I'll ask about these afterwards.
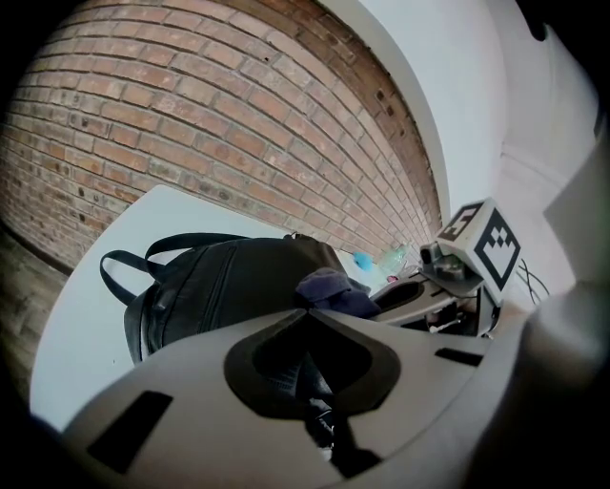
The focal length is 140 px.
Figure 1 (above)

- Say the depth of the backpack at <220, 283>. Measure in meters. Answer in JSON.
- {"result_m": 0.162}
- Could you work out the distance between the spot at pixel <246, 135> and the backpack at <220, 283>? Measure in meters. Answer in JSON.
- {"result_m": 0.385}
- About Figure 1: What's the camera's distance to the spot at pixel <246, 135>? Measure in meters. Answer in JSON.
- {"result_m": 0.331}
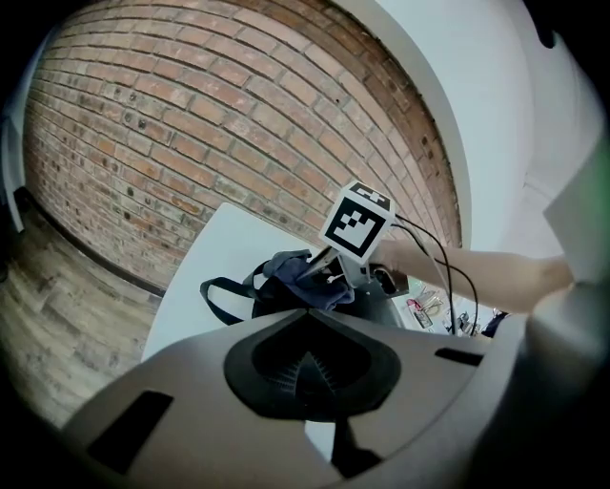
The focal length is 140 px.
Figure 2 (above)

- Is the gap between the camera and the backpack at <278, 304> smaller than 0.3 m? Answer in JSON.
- {"result": true}
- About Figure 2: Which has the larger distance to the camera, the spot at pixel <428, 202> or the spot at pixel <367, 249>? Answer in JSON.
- {"result": "spot at pixel <428, 202>"}
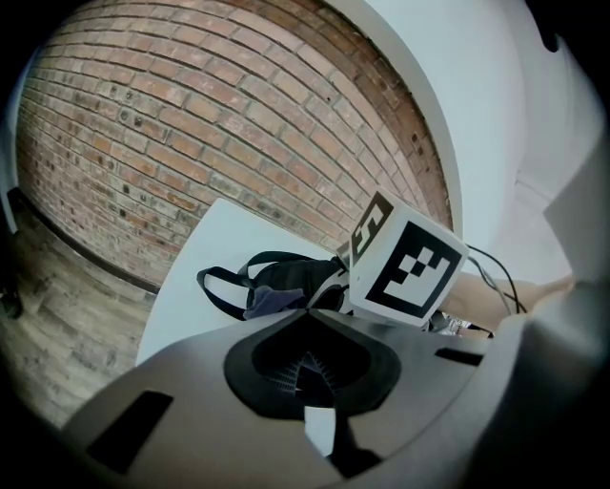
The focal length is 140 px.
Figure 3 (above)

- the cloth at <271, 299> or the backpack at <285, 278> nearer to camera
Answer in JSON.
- {"result": "cloth"}
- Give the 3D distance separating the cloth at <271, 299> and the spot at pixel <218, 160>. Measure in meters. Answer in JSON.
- {"result_m": 0.422}
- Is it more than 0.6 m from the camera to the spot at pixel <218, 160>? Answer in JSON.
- {"result": false}
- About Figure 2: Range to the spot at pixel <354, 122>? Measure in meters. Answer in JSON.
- {"result_m": 0.353}
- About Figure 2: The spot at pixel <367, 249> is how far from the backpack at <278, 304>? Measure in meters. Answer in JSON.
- {"result_m": 0.170}
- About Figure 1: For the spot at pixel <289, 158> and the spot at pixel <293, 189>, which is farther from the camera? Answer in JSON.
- {"result": "spot at pixel <293, 189>"}
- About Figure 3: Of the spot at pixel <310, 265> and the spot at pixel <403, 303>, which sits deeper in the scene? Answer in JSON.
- {"result": "spot at pixel <310, 265>"}
